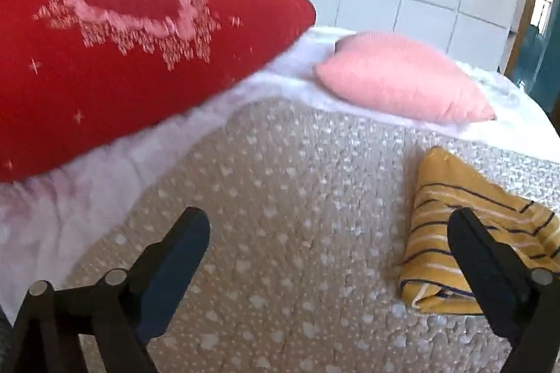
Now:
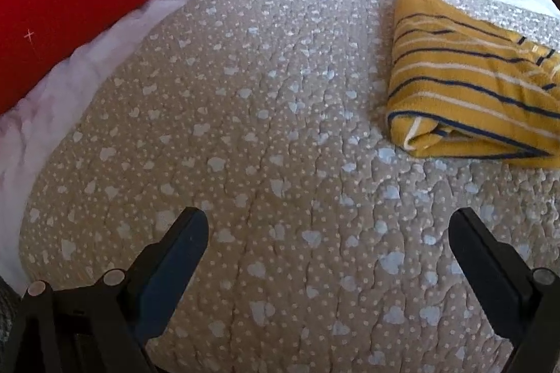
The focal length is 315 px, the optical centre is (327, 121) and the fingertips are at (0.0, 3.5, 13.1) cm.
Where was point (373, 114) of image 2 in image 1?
[391, 273]
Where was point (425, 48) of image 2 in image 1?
[439, 220]
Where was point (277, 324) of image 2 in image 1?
out of view
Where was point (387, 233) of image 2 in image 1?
[393, 372]
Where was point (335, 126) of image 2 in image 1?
[359, 281]
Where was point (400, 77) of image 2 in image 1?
[415, 247]
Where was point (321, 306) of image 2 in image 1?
out of view
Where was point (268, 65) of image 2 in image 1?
[304, 213]
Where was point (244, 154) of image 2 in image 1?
[281, 297]
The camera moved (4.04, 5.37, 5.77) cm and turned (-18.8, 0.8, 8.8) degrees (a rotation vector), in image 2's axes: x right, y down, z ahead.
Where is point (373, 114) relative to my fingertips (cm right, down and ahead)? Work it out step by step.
In image 1: (391, 273)
Lens distortion: too large to triangulate
Depth ~ 30.6 cm
Right of the camera = (x - centre x) * depth / focal length = (373 - 327) * 30.6 / 315 = 4.5 cm
Down from the camera = (y - centre y) * depth / focal length = (114 - 121) * 30.6 / 315 = -0.7 cm
Offset = (right, down, depth) - fingertips = (4.5, -0.7, 30.6) - (0.0, 3.5, 13.1) = (4.5, -4.2, 17.5) cm
Between the fingers? no
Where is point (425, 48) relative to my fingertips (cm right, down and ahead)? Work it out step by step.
In image 1: (439, 220)
Lens distortion: too large to triangulate
Depth ~ 29.6 cm
Right of the camera ~ 9.7 cm
Down from the camera ~ -7.3 cm
Offset = (right, down, depth) - fingertips = (9.7, -7.3, 29.6) - (0.0, 3.5, 13.1) = (9.7, -10.8, 16.5) cm
Between the fingers? no
